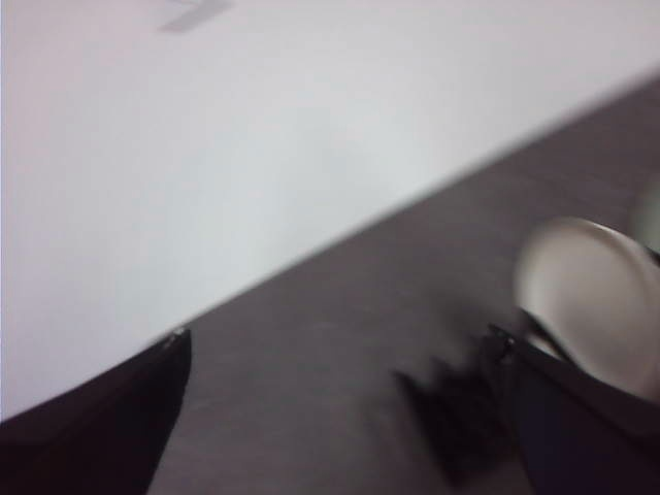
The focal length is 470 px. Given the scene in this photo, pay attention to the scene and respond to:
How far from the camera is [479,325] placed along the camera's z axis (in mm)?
599

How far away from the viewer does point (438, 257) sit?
0.70 metres

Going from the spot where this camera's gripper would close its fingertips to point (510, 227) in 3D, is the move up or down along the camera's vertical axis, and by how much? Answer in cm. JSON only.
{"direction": "up", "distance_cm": 5.7}

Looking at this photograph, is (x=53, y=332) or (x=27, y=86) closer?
(x=27, y=86)

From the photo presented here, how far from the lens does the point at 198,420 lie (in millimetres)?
669

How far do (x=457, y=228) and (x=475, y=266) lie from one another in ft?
0.26

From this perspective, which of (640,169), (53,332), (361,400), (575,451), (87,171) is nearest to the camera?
(575,451)

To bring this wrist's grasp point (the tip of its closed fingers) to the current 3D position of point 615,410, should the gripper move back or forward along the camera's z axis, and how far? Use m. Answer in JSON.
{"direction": "back", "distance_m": 0.047}

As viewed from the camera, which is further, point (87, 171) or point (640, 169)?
point (87, 171)

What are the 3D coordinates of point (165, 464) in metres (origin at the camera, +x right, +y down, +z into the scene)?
(-0.242, 0.304, 0.661)

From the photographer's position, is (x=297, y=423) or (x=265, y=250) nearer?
(x=297, y=423)

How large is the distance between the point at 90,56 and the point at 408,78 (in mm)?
479

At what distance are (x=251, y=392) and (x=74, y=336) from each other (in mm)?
335

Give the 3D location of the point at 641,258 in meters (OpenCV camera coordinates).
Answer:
(0.308, 0.010, 0.477)

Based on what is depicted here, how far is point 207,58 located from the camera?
27.53 inches

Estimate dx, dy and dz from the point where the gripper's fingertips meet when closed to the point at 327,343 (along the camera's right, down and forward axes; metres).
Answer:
(-0.015, 0.109, 0.532)

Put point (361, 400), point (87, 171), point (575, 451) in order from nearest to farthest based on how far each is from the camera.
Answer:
1. point (575, 451)
2. point (361, 400)
3. point (87, 171)

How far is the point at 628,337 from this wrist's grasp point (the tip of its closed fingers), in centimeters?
42.2

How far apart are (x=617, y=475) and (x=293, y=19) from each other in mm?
750

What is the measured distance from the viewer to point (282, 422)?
623 millimetres

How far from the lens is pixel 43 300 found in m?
0.76

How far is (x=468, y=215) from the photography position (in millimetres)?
717

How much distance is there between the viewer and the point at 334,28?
72.7 centimetres

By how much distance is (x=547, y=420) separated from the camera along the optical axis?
0.335 feet

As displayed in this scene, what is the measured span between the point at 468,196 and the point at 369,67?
0.26 m

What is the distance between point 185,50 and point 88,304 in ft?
1.41

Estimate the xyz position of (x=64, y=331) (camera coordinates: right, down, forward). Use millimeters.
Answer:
(-448, 137, 771)
